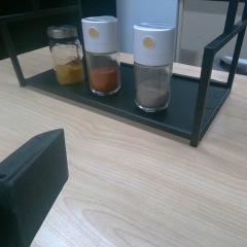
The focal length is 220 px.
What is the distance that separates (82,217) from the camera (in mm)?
249

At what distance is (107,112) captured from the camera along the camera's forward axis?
439 mm

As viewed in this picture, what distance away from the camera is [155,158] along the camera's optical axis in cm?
32.0

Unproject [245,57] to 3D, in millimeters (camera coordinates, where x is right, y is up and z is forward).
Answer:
(834, 455, 1457)

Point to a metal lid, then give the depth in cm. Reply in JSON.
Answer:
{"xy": [63, 32], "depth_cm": 46.5}

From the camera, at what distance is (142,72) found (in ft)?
1.165

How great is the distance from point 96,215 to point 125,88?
302mm

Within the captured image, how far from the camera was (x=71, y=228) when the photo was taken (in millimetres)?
240

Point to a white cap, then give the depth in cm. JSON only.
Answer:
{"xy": [101, 37], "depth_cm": 39.0}

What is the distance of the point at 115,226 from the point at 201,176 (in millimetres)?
125

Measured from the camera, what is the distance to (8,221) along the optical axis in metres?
0.065

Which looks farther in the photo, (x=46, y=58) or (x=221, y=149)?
(x=46, y=58)

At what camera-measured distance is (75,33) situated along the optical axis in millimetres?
482

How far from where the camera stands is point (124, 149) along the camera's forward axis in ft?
1.116

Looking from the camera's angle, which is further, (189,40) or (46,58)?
(189,40)

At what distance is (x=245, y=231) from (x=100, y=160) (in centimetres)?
19.9

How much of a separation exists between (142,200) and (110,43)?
0.273 m

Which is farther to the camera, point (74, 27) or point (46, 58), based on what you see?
point (46, 58)

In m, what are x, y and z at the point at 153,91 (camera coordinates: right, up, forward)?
(0.051, 0.053, 0.366)
